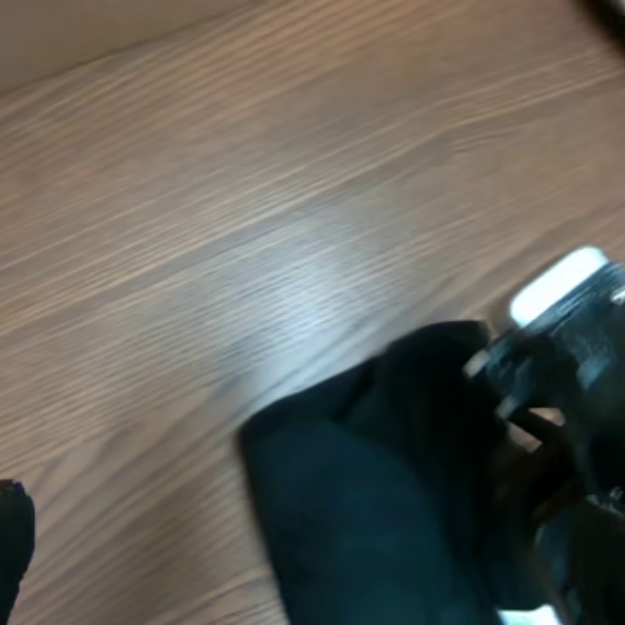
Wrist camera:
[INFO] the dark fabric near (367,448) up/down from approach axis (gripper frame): down: 6 in
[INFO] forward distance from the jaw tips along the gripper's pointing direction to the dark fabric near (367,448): 9 in
